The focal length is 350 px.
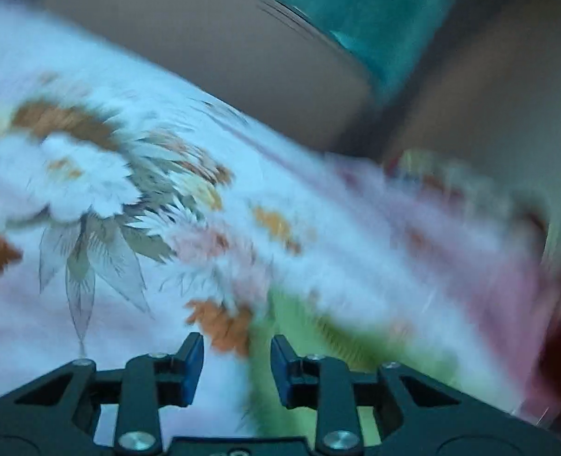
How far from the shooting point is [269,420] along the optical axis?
0.169 m

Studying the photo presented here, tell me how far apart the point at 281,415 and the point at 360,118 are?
5.548ft

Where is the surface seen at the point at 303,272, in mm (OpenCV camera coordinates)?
(24, 45, 357)

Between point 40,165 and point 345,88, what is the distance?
1.638 metres

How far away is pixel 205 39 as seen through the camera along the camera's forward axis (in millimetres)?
1349

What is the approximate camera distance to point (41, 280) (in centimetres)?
14.7

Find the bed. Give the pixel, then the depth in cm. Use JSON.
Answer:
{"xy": [17, 340], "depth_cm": 11.4}

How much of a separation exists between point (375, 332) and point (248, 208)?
0.646 feet

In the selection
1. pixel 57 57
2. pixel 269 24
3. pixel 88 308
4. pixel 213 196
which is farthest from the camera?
pixel 269 24

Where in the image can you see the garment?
[295, 340]

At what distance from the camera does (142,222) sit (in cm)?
24.3

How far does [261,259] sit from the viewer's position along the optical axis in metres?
0.320

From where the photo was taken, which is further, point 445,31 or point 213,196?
point 445,31

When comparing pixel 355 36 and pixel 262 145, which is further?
pixel 355 36

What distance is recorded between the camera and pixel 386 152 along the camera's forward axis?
5.692ft

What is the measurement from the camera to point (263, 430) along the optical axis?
0.536 ft

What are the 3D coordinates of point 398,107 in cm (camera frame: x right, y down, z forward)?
(61.0, -62.0, 162.3)

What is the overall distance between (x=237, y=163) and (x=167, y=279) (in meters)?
0.317

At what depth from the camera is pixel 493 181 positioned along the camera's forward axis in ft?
4.663
